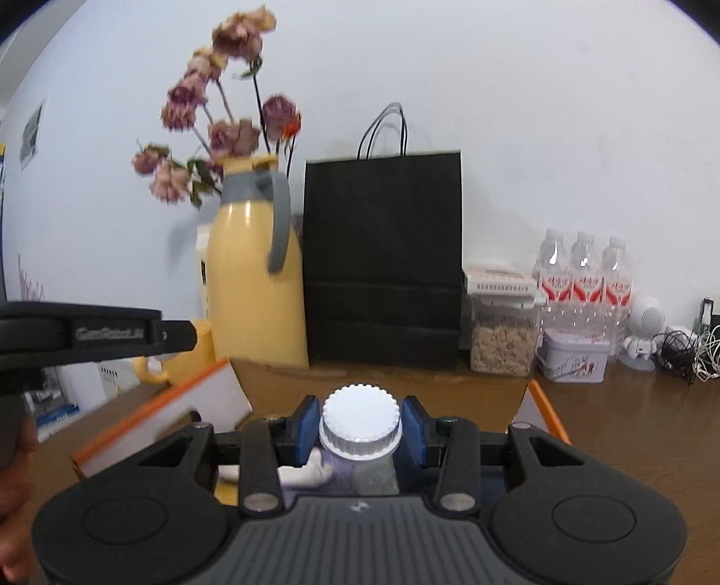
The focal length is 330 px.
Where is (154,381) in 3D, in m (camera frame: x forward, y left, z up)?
(0.422, 0.304, -0.083)

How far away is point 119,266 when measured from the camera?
2.717 ft

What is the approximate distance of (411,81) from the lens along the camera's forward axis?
49.8 centimetres

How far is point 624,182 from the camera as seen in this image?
0.43 meters

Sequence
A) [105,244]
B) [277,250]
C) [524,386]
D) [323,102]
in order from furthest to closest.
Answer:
[105,244] → [323,102] → [277,250] → [524,386]

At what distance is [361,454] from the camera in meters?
0.13

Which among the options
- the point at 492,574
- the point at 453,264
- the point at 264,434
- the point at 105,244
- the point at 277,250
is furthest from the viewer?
the point at 105,244

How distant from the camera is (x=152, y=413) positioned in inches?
9.55

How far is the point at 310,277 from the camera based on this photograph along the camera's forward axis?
1.784ft

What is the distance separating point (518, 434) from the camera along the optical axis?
8.4 cm

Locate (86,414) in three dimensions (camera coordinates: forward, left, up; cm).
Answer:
(33.7, 38.4, -12.5)

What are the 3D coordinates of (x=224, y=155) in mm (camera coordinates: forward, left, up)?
(421, 201, 251)

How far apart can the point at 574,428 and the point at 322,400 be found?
0.29 m

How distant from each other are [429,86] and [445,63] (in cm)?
6.2

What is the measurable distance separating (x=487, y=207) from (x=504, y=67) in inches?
11.37

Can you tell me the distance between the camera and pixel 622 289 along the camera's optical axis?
1.455 feet

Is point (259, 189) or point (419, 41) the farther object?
point (419, 41)

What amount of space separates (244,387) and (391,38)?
67.1 centimetres

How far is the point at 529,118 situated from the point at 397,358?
493 millimetres

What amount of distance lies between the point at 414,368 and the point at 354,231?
232 millimetres

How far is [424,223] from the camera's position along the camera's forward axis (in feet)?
1.52

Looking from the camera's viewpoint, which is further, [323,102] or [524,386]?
[323,102]
